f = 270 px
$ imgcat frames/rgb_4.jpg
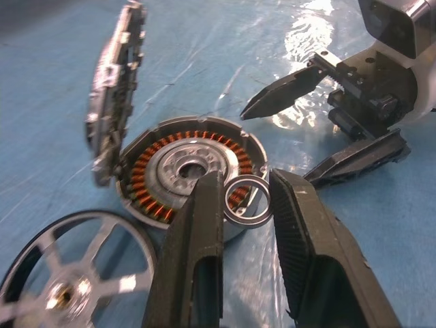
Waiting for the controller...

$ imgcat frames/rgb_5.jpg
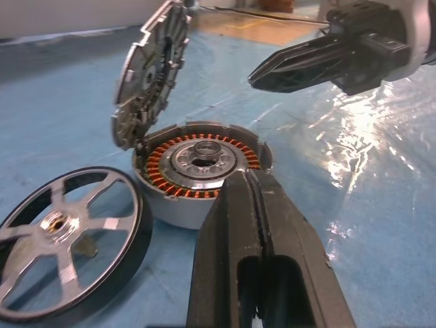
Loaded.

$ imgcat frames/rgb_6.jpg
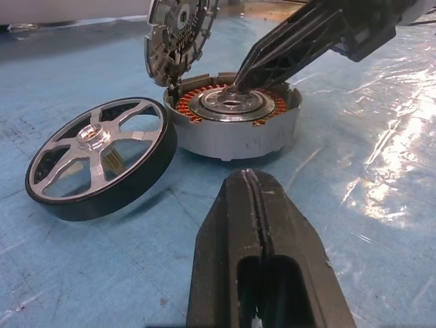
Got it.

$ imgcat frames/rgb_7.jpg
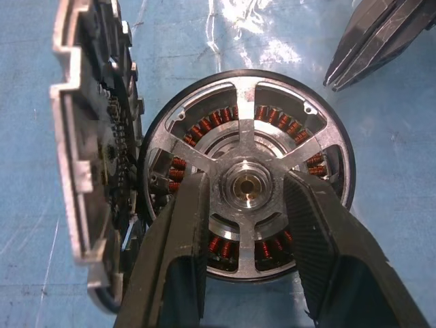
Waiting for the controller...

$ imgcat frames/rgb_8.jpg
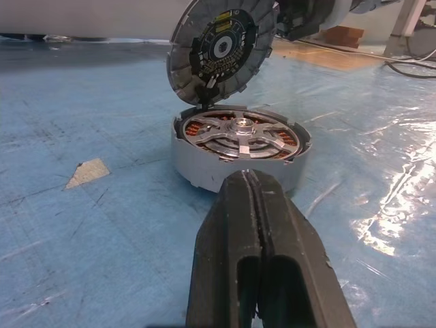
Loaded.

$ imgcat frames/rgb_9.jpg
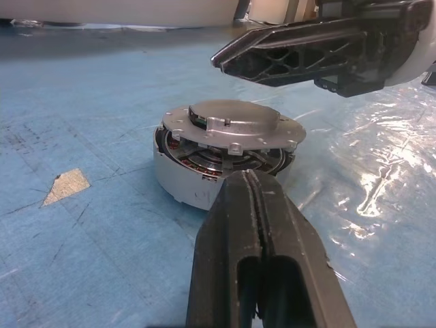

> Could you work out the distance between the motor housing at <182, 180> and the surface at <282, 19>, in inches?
Approximately 42.5 inches.
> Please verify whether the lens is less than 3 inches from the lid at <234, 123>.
no
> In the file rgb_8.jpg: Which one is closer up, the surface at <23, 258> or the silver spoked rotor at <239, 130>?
The surface at <23, 258> is in front.
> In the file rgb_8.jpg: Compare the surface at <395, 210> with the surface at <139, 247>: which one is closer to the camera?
the surface at <139, 247>
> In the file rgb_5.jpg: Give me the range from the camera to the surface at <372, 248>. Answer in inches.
Maybe 6.6 inches.
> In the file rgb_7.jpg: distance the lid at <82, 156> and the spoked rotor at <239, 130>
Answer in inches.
Straight line: 2.3 inches.
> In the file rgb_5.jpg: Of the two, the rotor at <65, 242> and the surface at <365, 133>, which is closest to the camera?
Pretty sure it's the rotor at <65, 242>.
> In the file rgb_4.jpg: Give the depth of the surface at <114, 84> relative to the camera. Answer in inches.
4.3 inches from the camera.
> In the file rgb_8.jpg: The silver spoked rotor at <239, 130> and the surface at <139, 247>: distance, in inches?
My estimate is 3.5 inches.
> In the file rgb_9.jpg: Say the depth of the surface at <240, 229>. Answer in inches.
Around 2.5 inches.
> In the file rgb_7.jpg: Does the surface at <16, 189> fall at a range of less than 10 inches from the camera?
yes
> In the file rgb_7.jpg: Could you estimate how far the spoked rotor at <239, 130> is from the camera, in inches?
Close to 3.9 inches.
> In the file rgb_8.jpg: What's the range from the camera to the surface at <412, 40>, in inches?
Roughly 33.0 inches.
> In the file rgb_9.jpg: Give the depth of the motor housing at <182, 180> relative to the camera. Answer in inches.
About 5.9 inches.
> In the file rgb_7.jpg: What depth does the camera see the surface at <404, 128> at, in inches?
6.5 inches or so.
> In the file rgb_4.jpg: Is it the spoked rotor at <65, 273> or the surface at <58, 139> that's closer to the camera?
The spoked rotor at <65, 273> is closest.
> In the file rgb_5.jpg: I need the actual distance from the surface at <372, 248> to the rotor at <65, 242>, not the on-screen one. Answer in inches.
Straight line: 6.9 inches.
